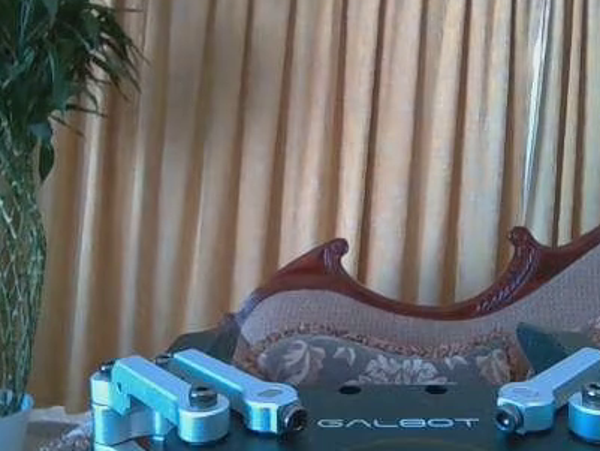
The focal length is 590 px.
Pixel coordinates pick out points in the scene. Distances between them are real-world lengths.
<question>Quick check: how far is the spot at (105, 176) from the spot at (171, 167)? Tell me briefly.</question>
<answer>They're about 0.9 feet apart.</answer>
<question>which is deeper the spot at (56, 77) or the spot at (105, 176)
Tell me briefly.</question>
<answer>Probably the spot at (105, 176).</answer>
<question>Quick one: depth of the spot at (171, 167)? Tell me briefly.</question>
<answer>Somewhere near 8.0 feet.</answer>
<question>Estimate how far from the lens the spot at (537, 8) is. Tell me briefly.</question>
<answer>The depth is 7.3 feet.</answer>
